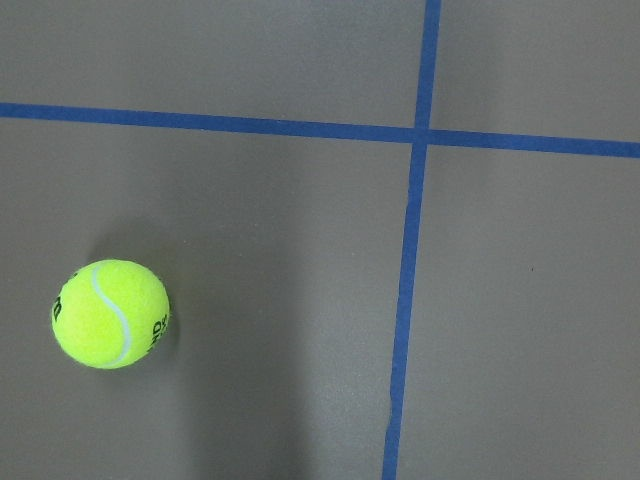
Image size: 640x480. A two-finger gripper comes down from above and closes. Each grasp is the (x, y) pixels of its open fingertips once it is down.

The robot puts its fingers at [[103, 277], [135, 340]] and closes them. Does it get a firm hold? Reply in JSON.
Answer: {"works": false, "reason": "too_narrow"}

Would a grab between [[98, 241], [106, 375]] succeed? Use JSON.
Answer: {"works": true}

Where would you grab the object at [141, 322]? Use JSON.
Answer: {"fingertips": [[86, 248], [152, 369]]}

